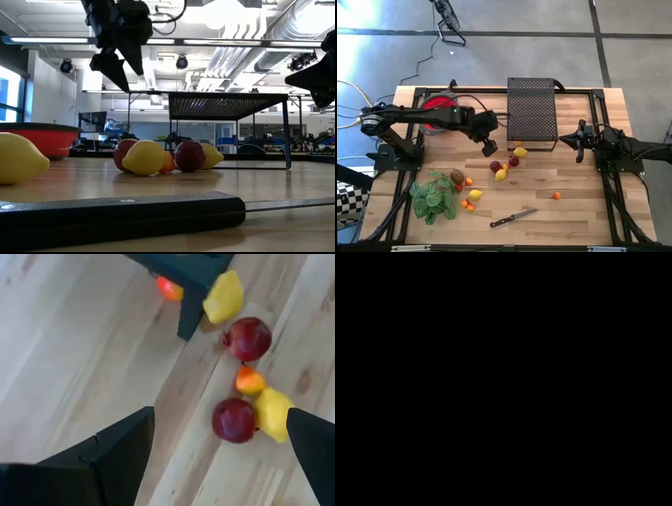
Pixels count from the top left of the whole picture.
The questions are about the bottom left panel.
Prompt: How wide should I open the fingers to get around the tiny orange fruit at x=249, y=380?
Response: about 1.2 in

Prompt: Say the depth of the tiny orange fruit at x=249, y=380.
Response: about 9.7 in

